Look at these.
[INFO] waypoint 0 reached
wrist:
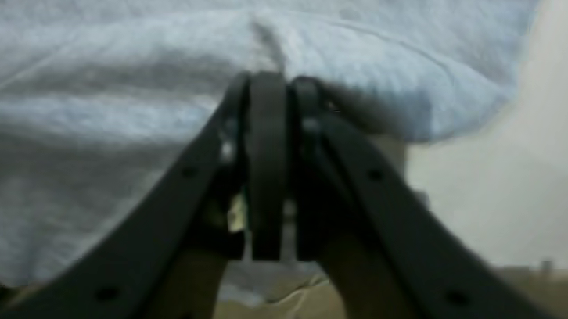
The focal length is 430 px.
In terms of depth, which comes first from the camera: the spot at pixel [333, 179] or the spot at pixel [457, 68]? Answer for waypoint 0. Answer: Going with the spot at pixel [333, 179].
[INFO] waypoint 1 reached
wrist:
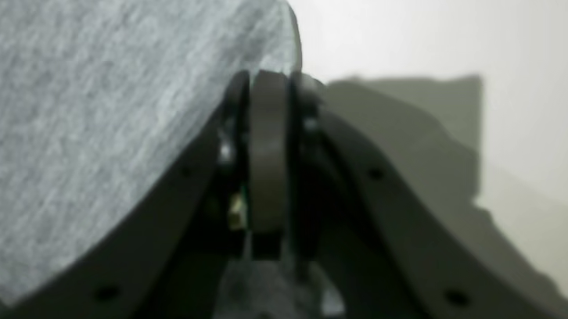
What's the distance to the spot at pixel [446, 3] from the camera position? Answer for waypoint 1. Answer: Somewhere near 10.9cm.
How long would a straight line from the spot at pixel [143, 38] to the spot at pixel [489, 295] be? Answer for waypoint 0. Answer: Close to 11.9cm.
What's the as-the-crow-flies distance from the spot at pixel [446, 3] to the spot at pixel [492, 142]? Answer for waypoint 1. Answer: The distance is about 3.9cm.
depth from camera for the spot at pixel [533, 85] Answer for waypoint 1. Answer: Depth: 11.0cm.
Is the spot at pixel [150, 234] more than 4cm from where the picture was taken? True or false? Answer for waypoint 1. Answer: true
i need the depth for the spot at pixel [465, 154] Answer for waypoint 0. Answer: Around 16.8cm.
